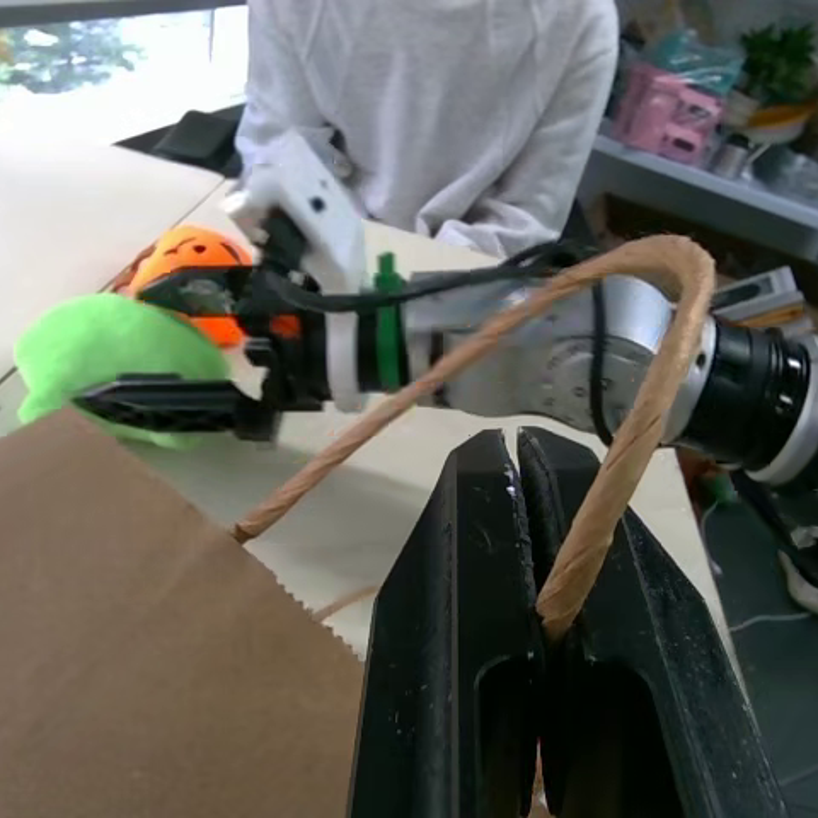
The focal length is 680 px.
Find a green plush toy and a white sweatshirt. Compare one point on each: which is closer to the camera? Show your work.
Green plush toy: at (96, 339), depth ~ 31.6 cm
White sweatshirt: at (460, 109), depth ~ 80.3 cm
Compare the depths: 31.6 < 80.3
Closer: green plush toy
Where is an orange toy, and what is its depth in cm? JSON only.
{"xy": [188, 246], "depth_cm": 41.9}
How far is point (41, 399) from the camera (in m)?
0.310
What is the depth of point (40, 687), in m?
0.100
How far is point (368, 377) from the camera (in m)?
0.300
